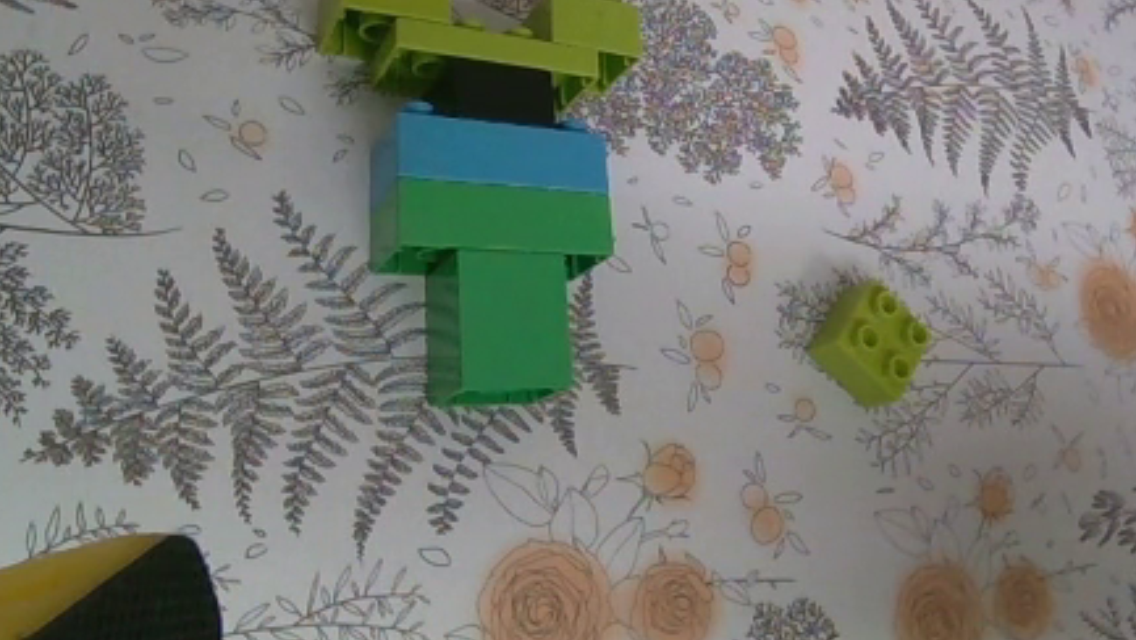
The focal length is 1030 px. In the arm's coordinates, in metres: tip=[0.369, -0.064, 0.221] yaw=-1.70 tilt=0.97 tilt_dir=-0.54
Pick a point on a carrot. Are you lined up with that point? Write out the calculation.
Carrot: pixel (484, 190)
Where the gripper would land, going straight down: (300, 624)
Error right in the image ≈ 0.028 m
Error up in the image ≈ 0.112 m
Image right, in the arm's axes = (cos(yaw), sin(yaw)) = (cos(-1.70), sin(-1.70)) = (-0.129, -0.992)
Image up, in the arm's axes = (-sin(yaw), cos(yaw)) = (0.992, -0.129)
Move = error right × image right + error up × image up = 0.028 × (-0.129, -0.992) + 0.112 × (0.992, -0.129) = (0.107, -0.042) m
Target = tip + move = (0.369, -0.064) + (0.107, -0.042) = (0.476, -0.106) m
Length of the move = √(0.107² + (-0.042)²) = 0.115 m
Lined up (within 0.02 m)? 0.115 ≥ 0.02, so no
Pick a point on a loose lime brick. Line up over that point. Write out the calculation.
Loose lime brick: pixel (872, 339)
Where the gripper would land, going straight down: (300, 624)
Error right in the image ≈ 0.174 m
Error up in the image ≈ 0.091 m
Image right, in the arm's axes = (cos(yaw), sin(yaw)) = (cos(-1.70), sin(-1.70)) = (-0.129, -0.992)
Image up, in the arm's axes = (-sin(yaw), cos(yaw)) = (0.992, -0.129)
Move = error right × image right + error up × image up = 0.174 × (-0.129, -0.992) + 0.091 × (0.992, -0.129) = (0.068, -0.184) m
Target = tip + move = (0.369, -0.064) + (0.068, -0.184) = (0.437, -0.248) m
Length of the move = √(0.068² + (-0.184)²) = 0.196 m
Already lined up (within 0.02 m)? 0.196 ≥ 0.02, so no
